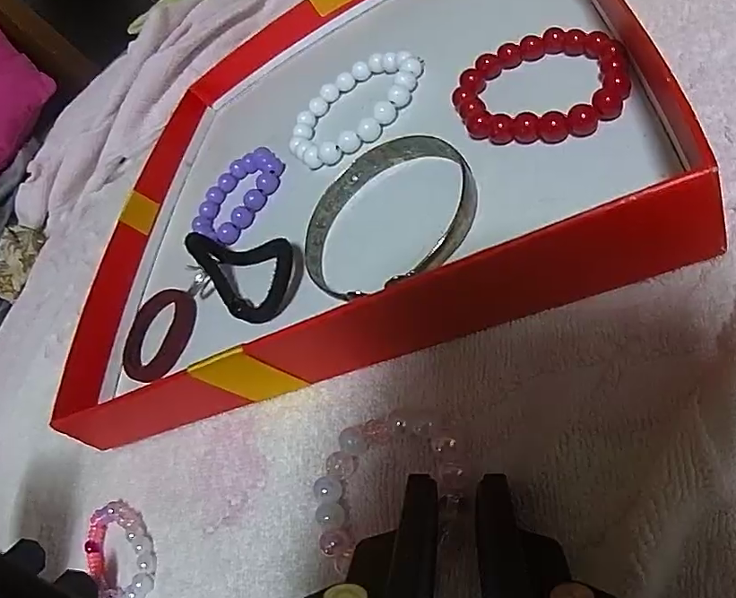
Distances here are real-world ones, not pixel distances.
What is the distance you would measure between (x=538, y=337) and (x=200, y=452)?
0.428 feet

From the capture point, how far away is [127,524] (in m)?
0.203

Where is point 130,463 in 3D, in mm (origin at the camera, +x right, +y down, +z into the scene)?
(-109, 70, 223)

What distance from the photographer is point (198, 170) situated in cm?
32.7

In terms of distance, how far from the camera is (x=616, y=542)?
93mm

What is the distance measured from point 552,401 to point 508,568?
4.8 cm

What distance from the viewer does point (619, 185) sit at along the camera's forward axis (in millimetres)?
137

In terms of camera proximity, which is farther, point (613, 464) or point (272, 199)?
point (272, 199)

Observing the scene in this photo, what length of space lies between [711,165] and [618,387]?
0.053 meters

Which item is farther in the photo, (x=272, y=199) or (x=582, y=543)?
(x=272, y=199)

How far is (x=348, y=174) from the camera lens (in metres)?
0.201

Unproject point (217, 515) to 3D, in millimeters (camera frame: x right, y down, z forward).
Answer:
(-53, 71, 171)

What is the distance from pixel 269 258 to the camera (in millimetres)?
215

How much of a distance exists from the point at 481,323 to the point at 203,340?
124 mm

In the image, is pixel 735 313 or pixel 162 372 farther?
pixel 162 372

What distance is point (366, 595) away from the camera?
0.078 meters

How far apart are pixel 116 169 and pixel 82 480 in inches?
18.73

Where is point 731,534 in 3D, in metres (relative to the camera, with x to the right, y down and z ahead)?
(0.068, 0.044, 0.080)

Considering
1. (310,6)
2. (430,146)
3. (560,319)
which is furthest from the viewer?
(310,6)

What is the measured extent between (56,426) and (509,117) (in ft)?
0.743

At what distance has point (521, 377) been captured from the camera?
0.127m

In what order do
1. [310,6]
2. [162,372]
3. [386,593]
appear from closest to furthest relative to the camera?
[386,593]
[162,372]
[310,6]

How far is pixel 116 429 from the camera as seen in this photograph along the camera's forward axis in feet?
0.699
